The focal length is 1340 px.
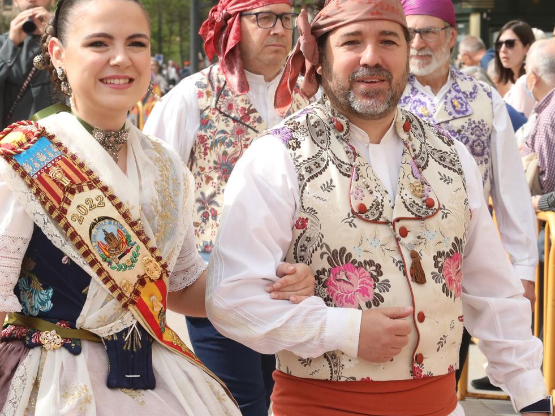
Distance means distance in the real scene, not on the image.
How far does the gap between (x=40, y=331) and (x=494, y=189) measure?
2.95 meters

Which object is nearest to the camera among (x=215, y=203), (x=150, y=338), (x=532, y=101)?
(x=150, y=338)

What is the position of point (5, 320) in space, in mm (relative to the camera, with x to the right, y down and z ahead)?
(-607, 252, 3011)

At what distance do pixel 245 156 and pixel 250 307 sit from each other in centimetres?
40

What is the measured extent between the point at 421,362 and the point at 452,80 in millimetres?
2658

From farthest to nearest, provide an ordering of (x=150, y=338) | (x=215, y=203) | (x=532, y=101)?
(x=532, y=101) > (x=215, y=203) > (x=150, y=338)

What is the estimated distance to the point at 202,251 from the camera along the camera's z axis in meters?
4.93

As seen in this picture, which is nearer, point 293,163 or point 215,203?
point 293,163

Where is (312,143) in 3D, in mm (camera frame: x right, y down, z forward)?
(84, -155, 3221)

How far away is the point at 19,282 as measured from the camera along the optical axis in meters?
3.02

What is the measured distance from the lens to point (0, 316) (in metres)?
2.90

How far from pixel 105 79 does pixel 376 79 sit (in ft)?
2.12

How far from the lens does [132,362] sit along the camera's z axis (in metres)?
2.95

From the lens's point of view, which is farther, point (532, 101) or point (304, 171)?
point (532, 101)

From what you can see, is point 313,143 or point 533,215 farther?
point 533,215

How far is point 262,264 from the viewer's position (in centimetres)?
309

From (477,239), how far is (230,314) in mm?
721

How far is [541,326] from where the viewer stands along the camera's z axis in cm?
679

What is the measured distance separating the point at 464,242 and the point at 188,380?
2.71 ft

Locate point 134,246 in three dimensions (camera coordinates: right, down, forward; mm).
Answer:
(-321, 87, 3038)

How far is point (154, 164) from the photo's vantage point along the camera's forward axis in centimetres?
323

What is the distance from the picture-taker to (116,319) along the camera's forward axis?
2980 mm

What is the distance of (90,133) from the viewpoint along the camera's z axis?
3096 millimetres
